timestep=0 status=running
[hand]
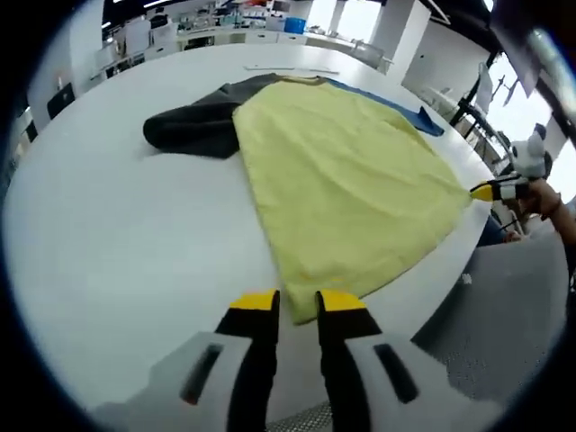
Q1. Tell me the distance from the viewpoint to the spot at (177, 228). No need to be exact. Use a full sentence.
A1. The distance from the camera to the spot at (177, 228) is 13 cm.

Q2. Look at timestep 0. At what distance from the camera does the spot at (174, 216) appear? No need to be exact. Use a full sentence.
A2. The spot at (174, 216) appears at a camera distance of 14 cm.

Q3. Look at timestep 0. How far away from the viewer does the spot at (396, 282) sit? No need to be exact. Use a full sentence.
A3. The spot at (396, 282) lies at roughly 14 cm from the camera.

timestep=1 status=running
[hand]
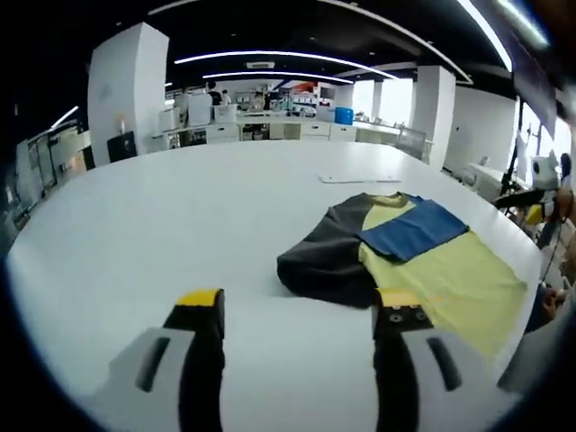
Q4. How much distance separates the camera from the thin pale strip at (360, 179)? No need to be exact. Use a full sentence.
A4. The range from the camera to the thin pale strip at (360, 179) is 54 cm.

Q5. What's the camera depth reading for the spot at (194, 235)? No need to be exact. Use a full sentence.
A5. The distance between the lens and the spot at (194, 235) is 30 cm.

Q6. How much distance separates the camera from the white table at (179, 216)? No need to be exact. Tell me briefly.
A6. The white table at (179, 216) sits 34 cm from the camera.

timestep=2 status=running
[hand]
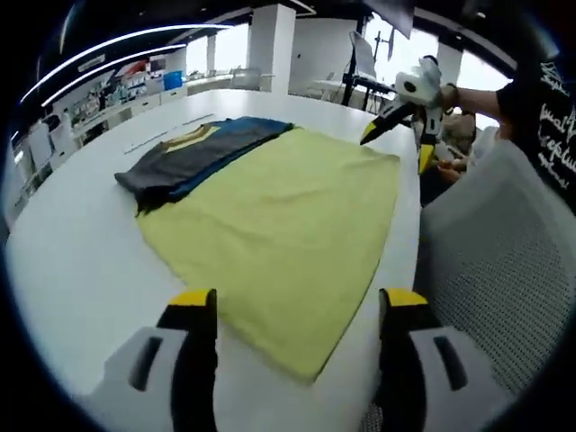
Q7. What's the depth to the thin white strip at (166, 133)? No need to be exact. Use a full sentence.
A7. Seen from the camera, the thin white strip at (166, 133) lies at a depth of 38 cm.

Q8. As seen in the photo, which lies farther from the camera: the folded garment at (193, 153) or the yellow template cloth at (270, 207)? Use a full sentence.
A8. Between the folded garment at (193, 153) and the yellow template cloth at (270, 207), the object deeper in the scene is the folded garment.

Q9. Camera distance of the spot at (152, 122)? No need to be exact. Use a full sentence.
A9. The spot at (152, 122) appears at a camera distance of 47 cm.

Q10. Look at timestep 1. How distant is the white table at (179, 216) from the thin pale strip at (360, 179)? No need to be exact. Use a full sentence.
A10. From the thin pale strip at (360, 179) to the white table at (179, 216) it is 49 cm.

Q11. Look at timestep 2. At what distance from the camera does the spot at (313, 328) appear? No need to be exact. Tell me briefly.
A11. The spot at (313, 328) sits 12 cm from the camera.

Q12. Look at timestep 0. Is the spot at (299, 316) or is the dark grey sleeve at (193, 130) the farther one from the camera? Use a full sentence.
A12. Ranking the spot at (299, 316) and the dark grey sleeve at (193, 130) by depth, the farther comes out as the dark grey sleeve at (193, 130).

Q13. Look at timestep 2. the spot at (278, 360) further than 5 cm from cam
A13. yes

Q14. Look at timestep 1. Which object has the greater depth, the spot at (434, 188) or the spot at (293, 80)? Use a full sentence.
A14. Looking at the spot at (434, 188) and the spot at (293, 80), the one further back is the spot at (293, 80).

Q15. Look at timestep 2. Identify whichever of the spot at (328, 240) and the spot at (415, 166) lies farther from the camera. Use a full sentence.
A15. Given the spot at (328, 240) and the spot at (415, 166), the farther one from the lens is the spot at (415, 166).

